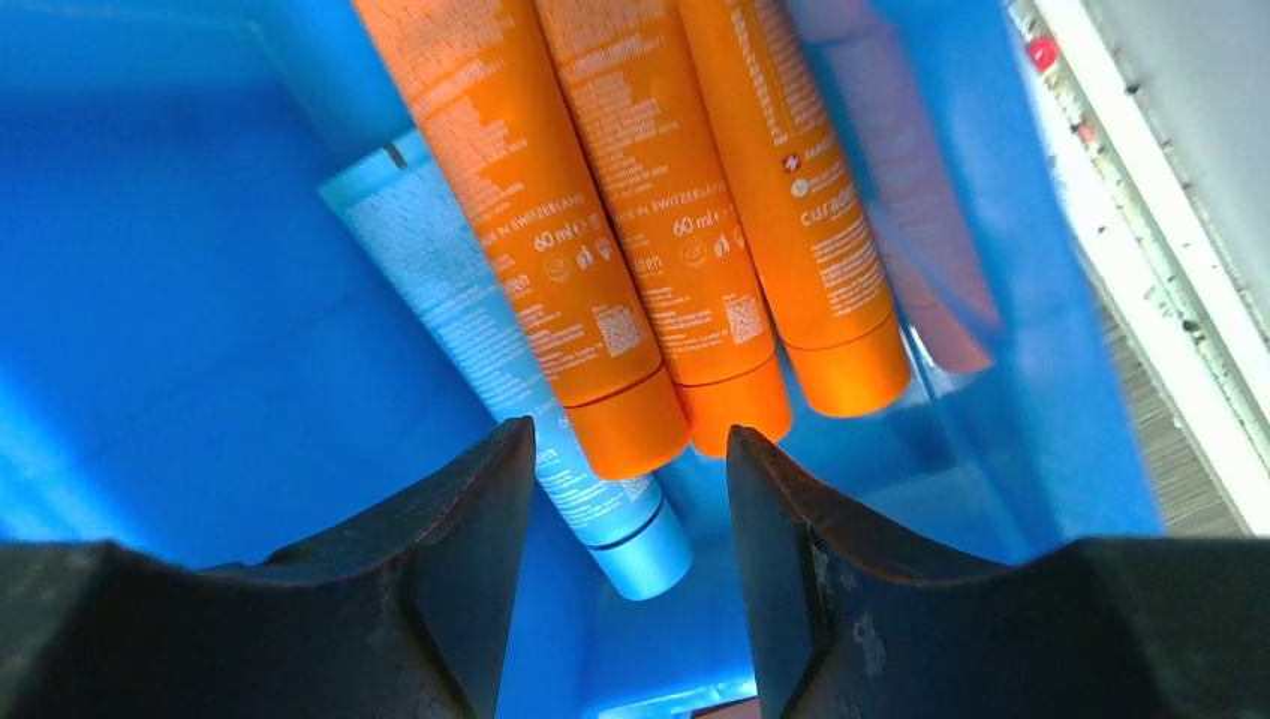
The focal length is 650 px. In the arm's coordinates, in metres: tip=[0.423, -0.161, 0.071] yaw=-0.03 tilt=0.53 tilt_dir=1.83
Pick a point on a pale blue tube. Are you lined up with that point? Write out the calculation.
Pale blue tube: pixel (390, 198)
Spot straight below the gripper: (636, 404)
Offset right in the image ≈ -0.071 m
Offset up in the image ≈ 0.047 m
Image right, in the arm's axes = (cos(yaw), sin(yaw)) = (cos(-0.03), sin(-0.03)) = (1.000, -0.030)
Image up, in the arm's axes = (-sin(yaw), cos(yaw)) = (0.030, 1.000)
Move = offset right × image right + offset up × image up = -0.071 × (1.000, -0.030) + 0.047 × (0.030, 1.000) = (-0.070, 0.049) m
Goal = tip + move = (0.423, -0.161) + (-0.070, 0.049) = (0.353, -0.112) m
Length of the move = √((-0.070)² + 0.049²) = 0.085 m
Lined up (within 0.02 m)? 0.085 ≥ 0.02, so no
